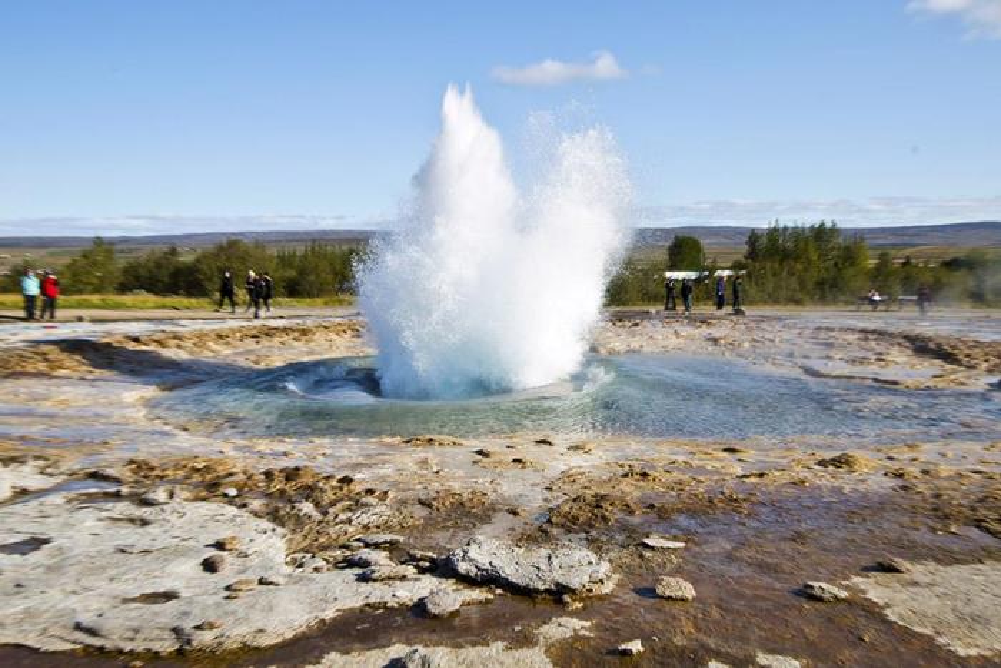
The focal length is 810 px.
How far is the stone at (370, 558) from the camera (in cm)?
511.7
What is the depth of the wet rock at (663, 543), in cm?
546.5
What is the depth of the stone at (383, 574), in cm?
488.3
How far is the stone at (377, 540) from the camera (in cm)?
547.7
